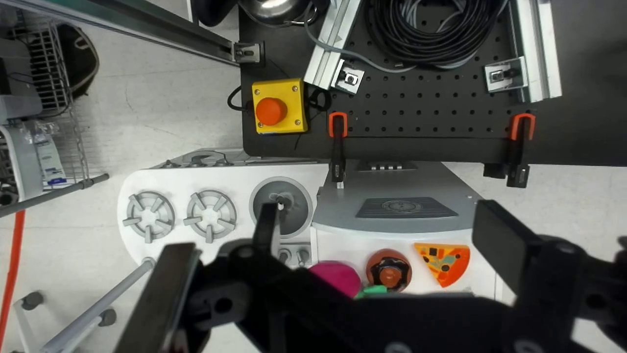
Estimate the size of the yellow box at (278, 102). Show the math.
True span ~ 7.7 cm
Endpoints: (277, 80), (281, 133)
Span in pixels = sqrt((281 - 277)**2 + (133 - 80)**2) = 53 px
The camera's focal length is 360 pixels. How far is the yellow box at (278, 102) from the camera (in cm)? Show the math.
Depth = focal length * true span / span in pixels = 360 * 7.7 / 53 = 52.3 cm
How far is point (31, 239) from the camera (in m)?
1.63
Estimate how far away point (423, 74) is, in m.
0.53
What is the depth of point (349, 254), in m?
0.51
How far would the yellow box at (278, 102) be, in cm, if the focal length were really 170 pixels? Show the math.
Depth = focal length * true span / span in pixels = 170 * 7.7 / 53 = 24.7 cm
